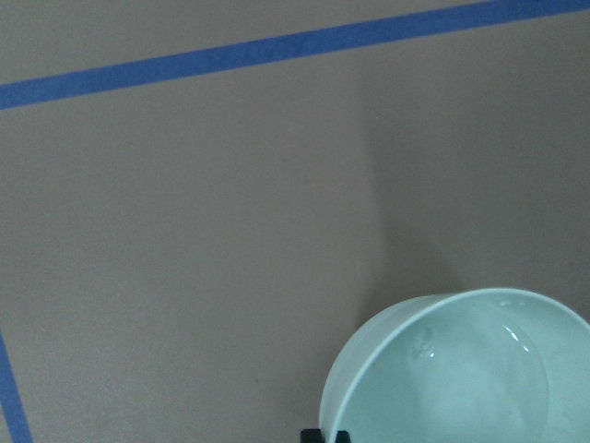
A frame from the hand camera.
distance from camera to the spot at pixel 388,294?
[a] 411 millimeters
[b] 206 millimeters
[b]
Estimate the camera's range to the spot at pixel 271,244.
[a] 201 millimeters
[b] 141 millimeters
[a]
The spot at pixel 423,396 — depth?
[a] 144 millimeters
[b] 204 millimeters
[b]
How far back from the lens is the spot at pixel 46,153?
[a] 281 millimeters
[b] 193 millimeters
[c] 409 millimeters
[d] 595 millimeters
[b]
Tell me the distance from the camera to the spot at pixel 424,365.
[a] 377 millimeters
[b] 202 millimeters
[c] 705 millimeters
[b]
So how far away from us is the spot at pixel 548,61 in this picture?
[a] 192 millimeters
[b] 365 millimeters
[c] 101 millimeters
[a]
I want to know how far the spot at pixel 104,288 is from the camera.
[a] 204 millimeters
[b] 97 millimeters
[a]
